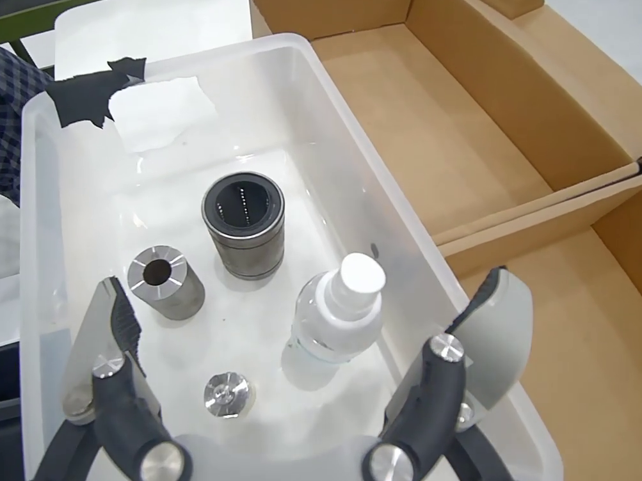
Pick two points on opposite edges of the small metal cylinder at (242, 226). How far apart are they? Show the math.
Real size ≈ 4.8 cm
Endpoints: (206, 226), (283, 226)
Size in the image = 283 - 206 = 77 px
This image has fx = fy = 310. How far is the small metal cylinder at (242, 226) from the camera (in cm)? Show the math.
Depth = focal length × real size / size in the image = 310 × 4.8 / 77 = 19.3 cm
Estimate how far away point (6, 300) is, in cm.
48.3
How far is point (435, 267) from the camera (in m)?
0.14
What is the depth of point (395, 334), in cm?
21.2
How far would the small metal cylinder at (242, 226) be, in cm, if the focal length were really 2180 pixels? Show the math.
Depth = focal length × real size / size in the image = 2180 × 4.8 / 77 = 135.9 cm
